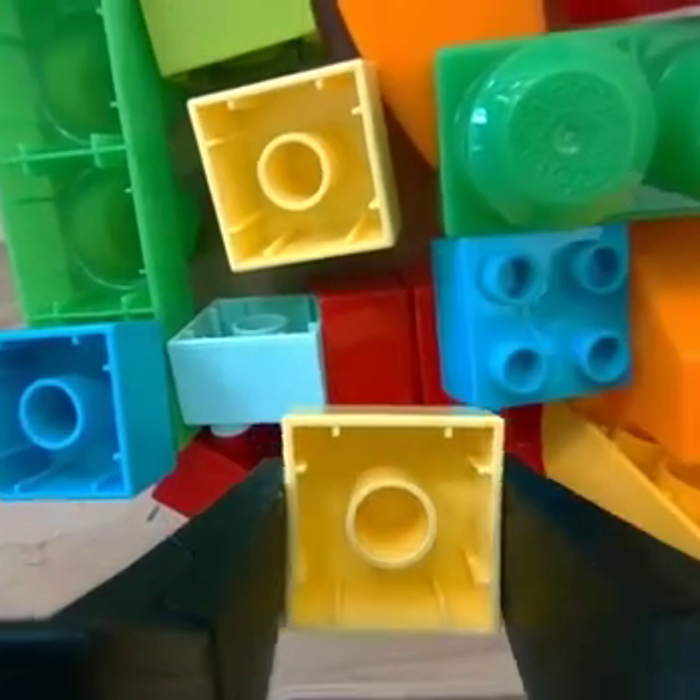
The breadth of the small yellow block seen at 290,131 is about 0.033 metres.
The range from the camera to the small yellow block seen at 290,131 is 0.119 metres.
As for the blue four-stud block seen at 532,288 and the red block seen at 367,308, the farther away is the red block.
